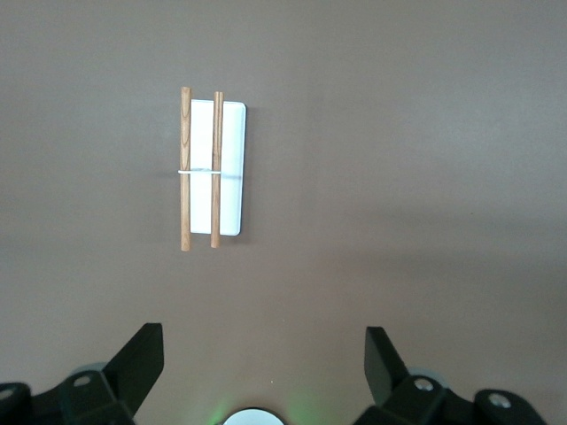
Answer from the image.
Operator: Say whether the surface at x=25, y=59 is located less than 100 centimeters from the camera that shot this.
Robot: yep
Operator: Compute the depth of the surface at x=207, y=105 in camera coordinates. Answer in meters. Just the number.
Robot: 0.609
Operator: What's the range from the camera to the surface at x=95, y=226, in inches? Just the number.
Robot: 25.9
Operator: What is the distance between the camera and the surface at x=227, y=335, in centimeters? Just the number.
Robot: 68.5
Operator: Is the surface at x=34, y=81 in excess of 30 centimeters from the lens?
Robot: yep
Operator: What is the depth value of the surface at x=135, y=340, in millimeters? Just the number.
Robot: 133
